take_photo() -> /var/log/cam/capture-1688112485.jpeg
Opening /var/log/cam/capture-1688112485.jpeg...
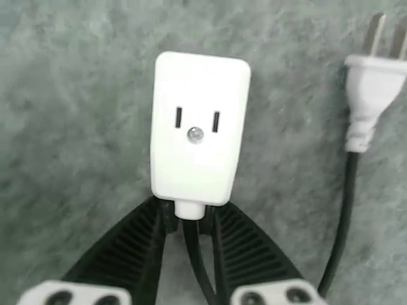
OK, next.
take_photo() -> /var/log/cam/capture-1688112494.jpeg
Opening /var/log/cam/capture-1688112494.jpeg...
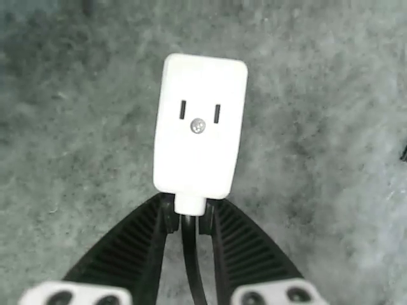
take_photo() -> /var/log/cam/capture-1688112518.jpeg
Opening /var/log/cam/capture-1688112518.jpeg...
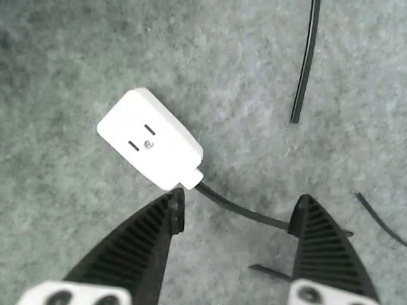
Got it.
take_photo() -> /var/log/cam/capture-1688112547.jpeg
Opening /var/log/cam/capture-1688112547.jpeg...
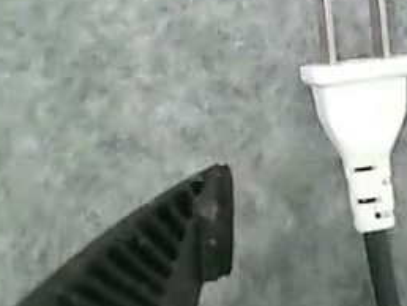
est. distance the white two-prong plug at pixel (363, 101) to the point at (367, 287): 4.3 cm
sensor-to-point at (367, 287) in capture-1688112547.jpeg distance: 16.3 cm
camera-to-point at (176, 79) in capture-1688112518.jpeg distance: 16.0 cm
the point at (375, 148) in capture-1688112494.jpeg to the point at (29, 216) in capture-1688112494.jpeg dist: 16.3 cm
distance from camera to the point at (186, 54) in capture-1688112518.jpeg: 15.8 cm
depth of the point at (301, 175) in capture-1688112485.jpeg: 12.4 cm
